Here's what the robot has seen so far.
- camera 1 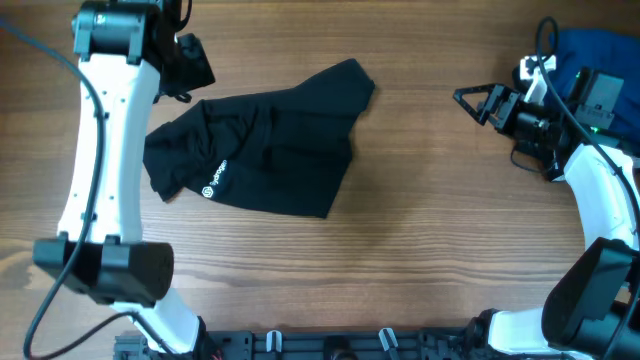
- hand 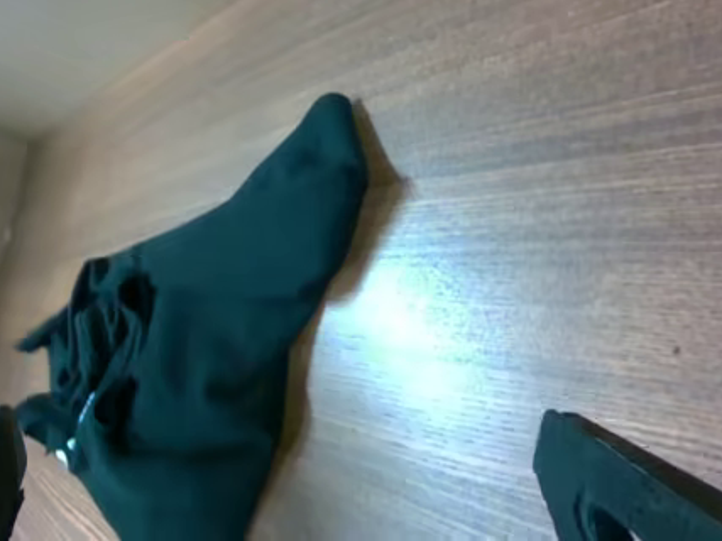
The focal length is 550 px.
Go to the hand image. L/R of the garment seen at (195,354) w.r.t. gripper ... left
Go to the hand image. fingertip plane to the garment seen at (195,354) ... 259 millimetres
